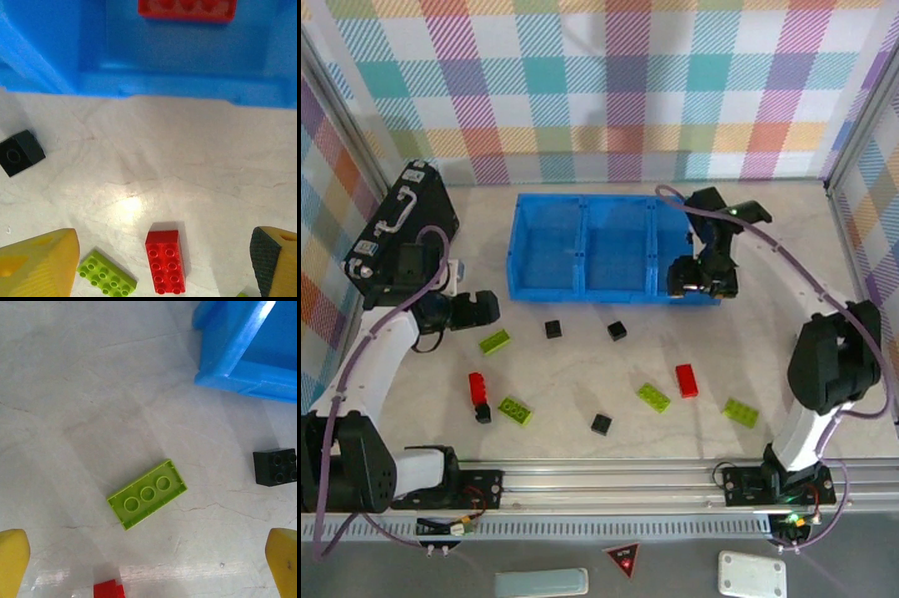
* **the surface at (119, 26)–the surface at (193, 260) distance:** 9.2 inches
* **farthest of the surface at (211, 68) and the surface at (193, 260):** the surface at (193, 260)
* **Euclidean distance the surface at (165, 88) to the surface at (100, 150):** 4.2 inches
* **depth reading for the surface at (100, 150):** 9.1 inches
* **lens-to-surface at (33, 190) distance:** 10.2 inches
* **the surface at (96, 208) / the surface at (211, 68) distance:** 6.9 inches
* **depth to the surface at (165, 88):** 5.8 inches
